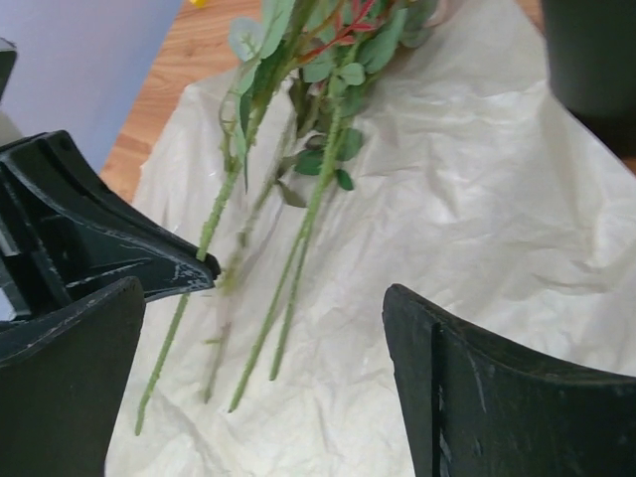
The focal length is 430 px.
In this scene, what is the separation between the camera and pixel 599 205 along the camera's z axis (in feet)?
0.873

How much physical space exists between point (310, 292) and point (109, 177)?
1.562 feet

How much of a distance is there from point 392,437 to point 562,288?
154mm

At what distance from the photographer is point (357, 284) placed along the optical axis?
1.203ft

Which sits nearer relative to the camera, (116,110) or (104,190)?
(104,190)

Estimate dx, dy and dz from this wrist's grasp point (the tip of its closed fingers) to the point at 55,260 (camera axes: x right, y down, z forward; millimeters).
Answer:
(-120, -5, 65)

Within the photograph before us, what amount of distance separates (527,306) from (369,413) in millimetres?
138

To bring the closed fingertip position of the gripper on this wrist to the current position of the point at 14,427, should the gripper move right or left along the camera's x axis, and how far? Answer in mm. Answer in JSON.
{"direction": "left", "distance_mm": 36}

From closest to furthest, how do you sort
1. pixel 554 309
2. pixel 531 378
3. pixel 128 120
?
1. pixel 531 378
2. pixel 554 309
3. pixel 128 120

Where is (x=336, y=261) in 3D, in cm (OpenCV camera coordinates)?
(1.6, 2.1, 38.6)

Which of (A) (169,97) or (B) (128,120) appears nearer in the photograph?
(A) (169,97)

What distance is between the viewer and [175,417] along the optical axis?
429 mm

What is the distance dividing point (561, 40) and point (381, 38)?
0.175 metres

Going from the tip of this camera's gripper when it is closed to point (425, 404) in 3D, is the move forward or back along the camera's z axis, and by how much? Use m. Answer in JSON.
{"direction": "back", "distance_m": 0.042}

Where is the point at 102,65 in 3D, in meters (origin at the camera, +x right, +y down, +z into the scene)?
(-0.378, -0.305, 0.712)

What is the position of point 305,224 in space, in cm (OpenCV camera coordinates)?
(-1.3, -1.4, 40.7)

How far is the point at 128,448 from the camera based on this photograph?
438mm

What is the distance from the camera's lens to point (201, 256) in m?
0.236

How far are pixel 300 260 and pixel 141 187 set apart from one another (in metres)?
0.302

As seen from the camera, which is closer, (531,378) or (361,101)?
(531,378)

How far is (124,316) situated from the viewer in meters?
0.127

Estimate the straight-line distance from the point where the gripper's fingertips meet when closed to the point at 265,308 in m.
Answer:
0.271

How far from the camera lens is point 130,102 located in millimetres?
763

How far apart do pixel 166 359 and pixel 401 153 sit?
33.3cm

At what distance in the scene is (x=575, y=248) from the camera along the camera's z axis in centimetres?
27.7

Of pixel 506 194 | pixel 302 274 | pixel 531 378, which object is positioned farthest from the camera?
pixel 302 274

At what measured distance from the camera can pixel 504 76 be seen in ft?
1.153
